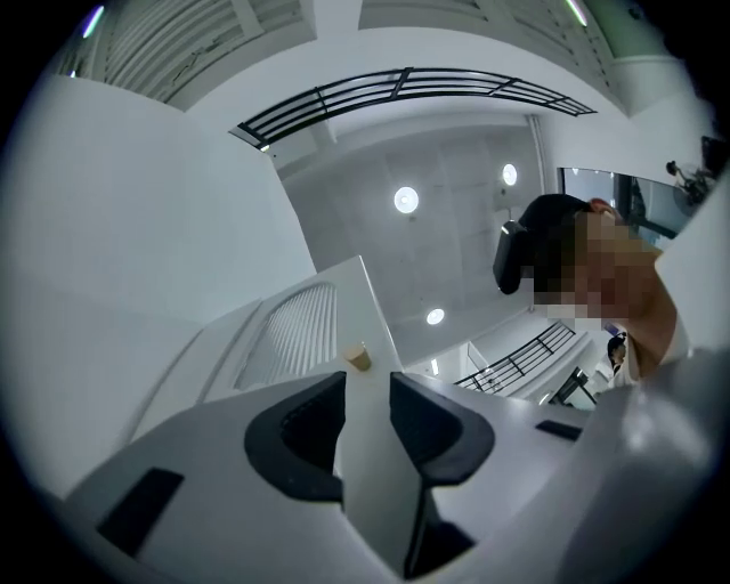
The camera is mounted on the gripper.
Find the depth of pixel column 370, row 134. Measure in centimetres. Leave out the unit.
245.6
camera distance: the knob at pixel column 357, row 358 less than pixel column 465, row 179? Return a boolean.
true
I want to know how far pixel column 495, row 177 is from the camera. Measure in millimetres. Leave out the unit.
3758
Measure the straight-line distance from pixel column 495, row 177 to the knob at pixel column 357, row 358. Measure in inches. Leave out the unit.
242.1
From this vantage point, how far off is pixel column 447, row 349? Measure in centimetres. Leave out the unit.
630.7
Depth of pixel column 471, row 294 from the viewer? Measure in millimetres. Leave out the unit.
5525
